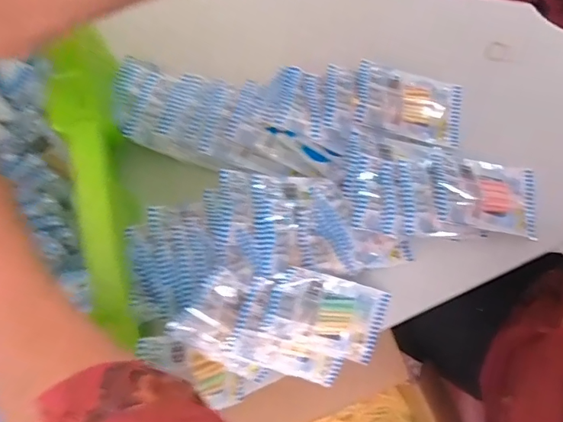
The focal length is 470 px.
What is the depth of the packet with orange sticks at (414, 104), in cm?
43.9
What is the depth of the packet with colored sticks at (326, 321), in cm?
40.1
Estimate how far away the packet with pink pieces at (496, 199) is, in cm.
42.0
